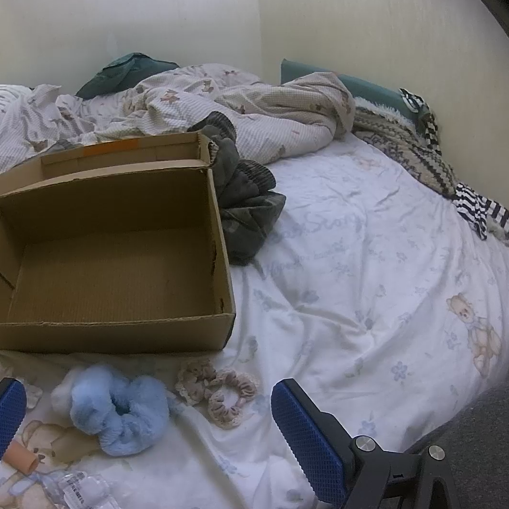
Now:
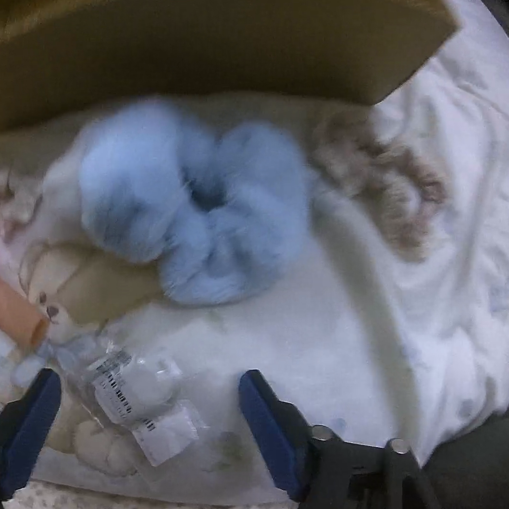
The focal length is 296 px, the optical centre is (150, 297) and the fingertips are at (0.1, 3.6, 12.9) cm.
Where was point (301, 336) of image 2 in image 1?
[168, 469]
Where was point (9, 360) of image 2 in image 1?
[9, 480]
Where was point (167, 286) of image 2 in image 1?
[103, 445]
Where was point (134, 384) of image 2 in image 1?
[86, 488]
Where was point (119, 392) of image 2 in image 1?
[77, 493]
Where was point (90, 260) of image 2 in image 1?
[66, 433]
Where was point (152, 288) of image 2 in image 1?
[96, 446]
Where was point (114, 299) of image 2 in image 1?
[77, 450]
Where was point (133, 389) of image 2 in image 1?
[85, 490]
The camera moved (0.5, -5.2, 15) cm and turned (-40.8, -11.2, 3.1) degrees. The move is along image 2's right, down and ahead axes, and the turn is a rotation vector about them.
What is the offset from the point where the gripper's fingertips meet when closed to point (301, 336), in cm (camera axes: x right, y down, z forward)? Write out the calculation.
In image 1: (168, 469)
Lens distortion: too large to triangulate
Estimated depth ≈ 11.3 cm
Right of the camera ≈ 6.4 cm
Down from the camera ≈ 1.6 cm
Offset = (right, down, depth) − fingertips = (6.4, 1.6, 11.3) − (0.1, 3.6, 12.9) = (6.3, -2.0, -1.6) cm
Between the fingers? no
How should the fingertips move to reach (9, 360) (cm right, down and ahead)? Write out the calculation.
In image 1: (9, 480)
Lens distortion: too large to triangulate
Estimated depth ≈ 15.9 cm
Right of the camera ≈ -8.4 cm
Down from the camera ≈ 3.7 cm
Offset = (right, down, depth) − fingertips = (-8.4, 3.7, 15.9) − (0.1, 3.6, 12.9) = (-8.5, 0.1, 3.0) cm
Between the fingers? no
